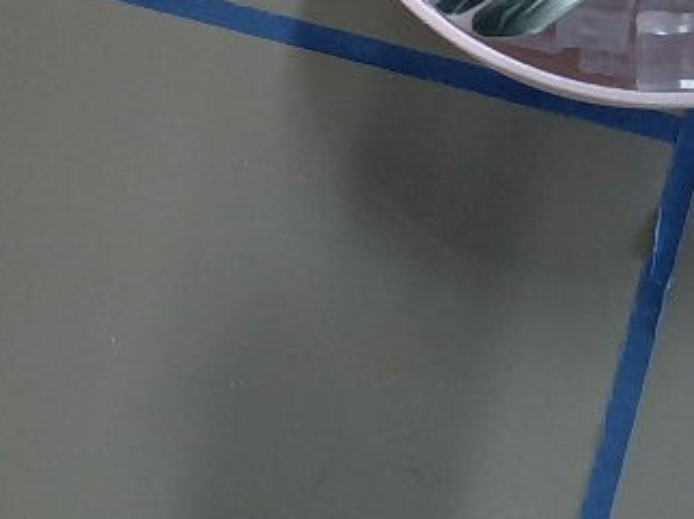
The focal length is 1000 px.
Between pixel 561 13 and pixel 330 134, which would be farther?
pixel 330 134

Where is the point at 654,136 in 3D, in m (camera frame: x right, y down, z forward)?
(0.109, -0.044, 0.345)

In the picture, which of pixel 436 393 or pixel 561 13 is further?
pixel 436 393

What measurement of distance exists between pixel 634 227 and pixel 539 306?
1.72 inches

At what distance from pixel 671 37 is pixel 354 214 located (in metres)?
0.126

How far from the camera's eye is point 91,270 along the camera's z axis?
1.221 ft

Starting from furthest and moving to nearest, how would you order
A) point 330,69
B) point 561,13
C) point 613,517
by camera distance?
point 330,69, point 613,517, point 561,13

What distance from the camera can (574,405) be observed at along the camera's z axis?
13.59 inches

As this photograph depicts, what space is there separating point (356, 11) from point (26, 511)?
0.215 meters

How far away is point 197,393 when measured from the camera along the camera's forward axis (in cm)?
36.4

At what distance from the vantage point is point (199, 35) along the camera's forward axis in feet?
1.219

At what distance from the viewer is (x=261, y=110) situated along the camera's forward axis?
366mm

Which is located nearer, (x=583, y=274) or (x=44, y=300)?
(x=583, y=274)

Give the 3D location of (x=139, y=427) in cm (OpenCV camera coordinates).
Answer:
(-7.4, 6.0, 36.7)

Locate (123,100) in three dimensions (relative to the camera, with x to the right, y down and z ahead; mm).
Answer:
(-82, -59, 374)

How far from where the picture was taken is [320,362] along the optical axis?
0.359 meters

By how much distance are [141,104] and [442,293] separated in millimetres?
132

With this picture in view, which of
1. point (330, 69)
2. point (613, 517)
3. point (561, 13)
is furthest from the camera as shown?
point (330, 69)

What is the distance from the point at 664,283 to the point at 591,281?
25 millimetres

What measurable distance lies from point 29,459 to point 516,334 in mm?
180

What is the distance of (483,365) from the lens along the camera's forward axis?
35.0 centimetres

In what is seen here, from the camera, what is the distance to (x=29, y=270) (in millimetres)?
376

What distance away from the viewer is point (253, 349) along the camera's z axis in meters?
0.362
